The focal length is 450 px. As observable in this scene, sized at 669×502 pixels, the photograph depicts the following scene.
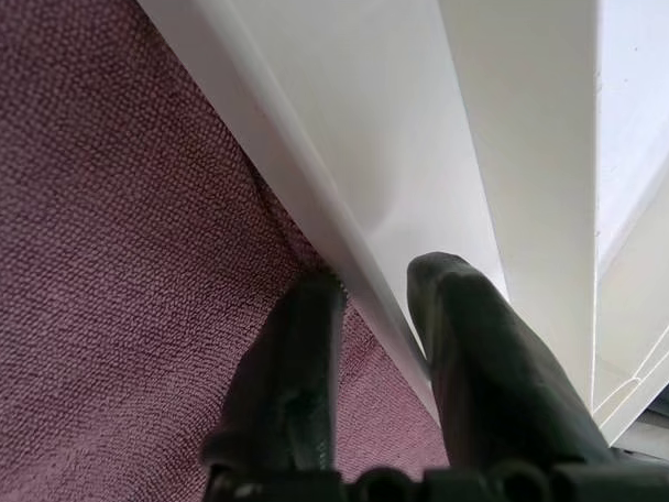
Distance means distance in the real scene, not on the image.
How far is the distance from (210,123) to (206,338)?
4.6 cm

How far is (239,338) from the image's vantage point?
103mm

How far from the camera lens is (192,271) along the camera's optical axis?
0.09 meters

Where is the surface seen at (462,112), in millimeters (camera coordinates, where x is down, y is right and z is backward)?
(-41, 38, -130)

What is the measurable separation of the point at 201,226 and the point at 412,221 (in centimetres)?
6.7

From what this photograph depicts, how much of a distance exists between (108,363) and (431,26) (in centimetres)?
10.8

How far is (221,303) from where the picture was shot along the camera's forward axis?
9.6 centimetres

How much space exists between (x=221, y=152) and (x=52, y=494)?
0.08 metres

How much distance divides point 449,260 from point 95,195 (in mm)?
63

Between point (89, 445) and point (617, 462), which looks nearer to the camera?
point (617, 462)

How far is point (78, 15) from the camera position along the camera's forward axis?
62 mm

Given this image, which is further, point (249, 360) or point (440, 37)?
point (440, 37)

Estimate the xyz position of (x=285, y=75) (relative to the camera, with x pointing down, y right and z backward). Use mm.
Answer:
(-35, -10, -89)

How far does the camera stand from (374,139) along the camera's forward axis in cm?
11.0

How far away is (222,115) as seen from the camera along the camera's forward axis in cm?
7.8

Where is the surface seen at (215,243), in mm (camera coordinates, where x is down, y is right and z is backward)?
(-2, -24, -89)

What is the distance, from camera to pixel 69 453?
0.299 ft

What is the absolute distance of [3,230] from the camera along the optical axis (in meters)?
0.07

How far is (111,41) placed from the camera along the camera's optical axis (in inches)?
2.56

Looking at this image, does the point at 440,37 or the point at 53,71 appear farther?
the point at 440,37
